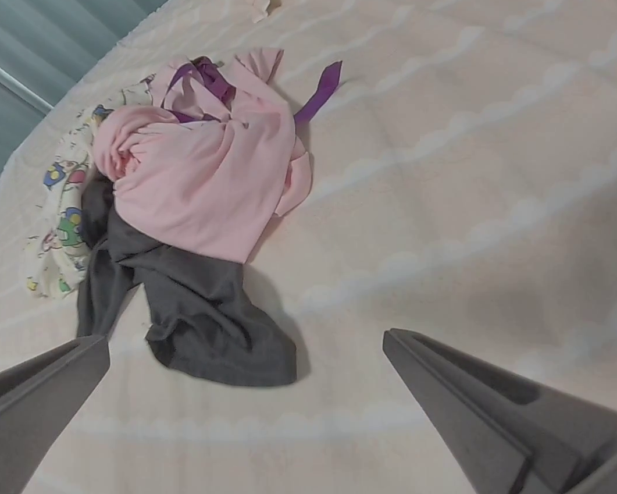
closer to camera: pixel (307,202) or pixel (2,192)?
pixel (307,202)
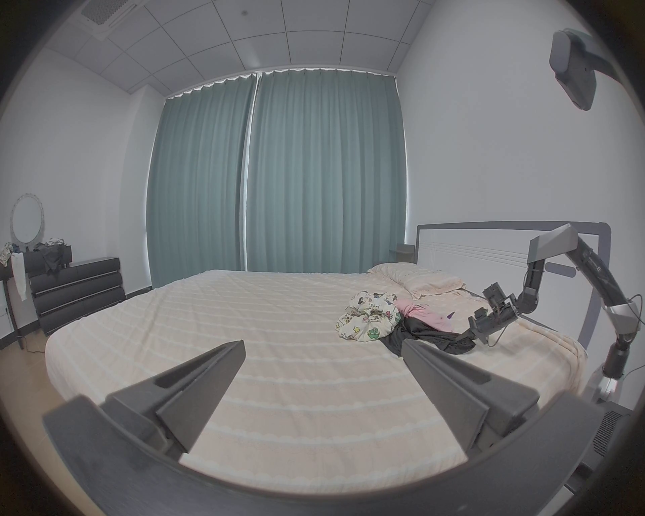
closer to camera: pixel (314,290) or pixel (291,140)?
pixel (314,290)
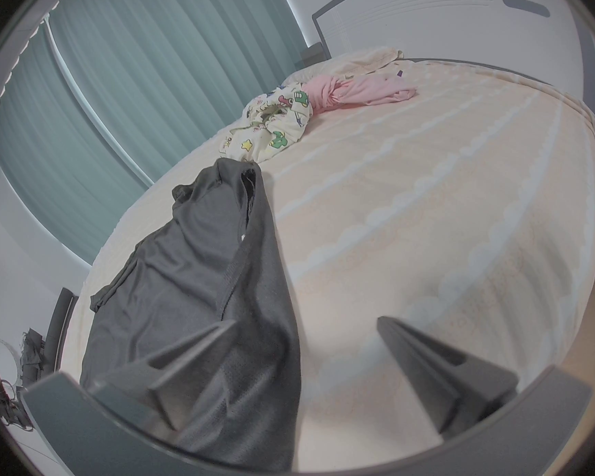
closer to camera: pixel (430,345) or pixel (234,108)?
pixel (430,345)
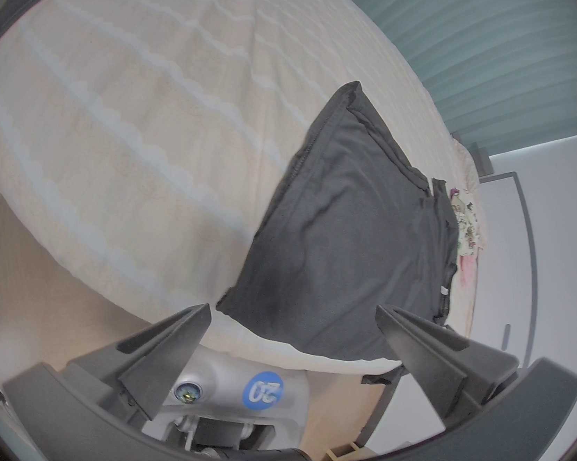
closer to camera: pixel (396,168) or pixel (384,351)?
pixel (384,351)
